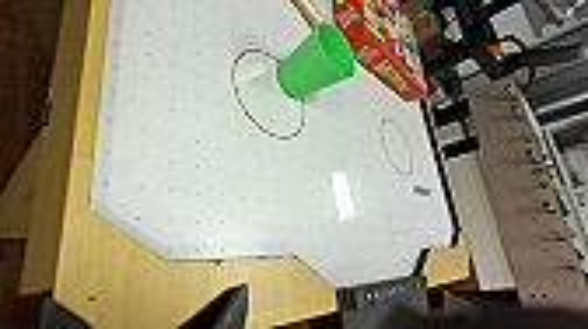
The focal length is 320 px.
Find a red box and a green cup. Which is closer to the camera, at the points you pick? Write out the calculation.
Red box: pixel (372, 22), depth ≈ 61.7 cm
Green cup: pixel (320, 64), depth ≈ 38.5 cm
Comparison: 38.5 < 61.7
Answer: green cup
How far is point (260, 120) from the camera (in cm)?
39.2
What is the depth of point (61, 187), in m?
0.23
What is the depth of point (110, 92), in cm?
27.1
